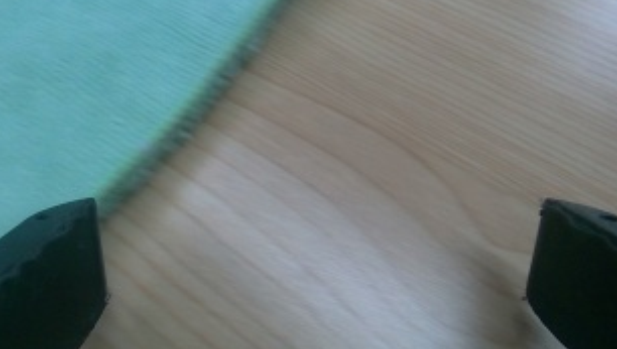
What depth would a depth sensor at the camera report for pixel 178,245? Tell me briefly.

Estimated at 10.8cm.

is pixel 444,41 further away than 8cm from cam
Reply YES or NO.

YES

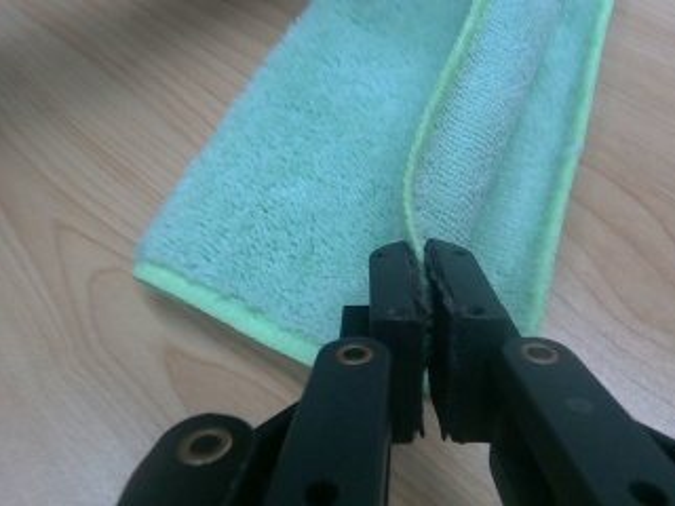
What depth would a depth sensor at the camera report for pixel 621,304? Tell me briefly.

Estimated at 12.5cm.

is pixel 338,380 further away than 12cm from cam
Reply YES or NO.

NO

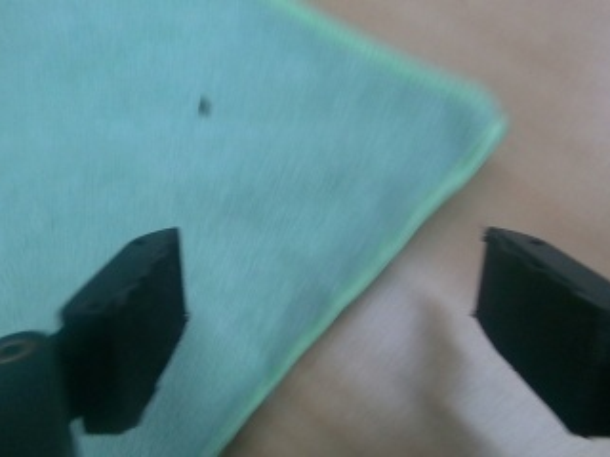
What depth would a depth sensor at the camera report for pixel 246,357? Tell me briefly.

Estimated at 12.6cm.

is pixel 450,391 further away than 20cm from cam
Reply YES or NO.

NO

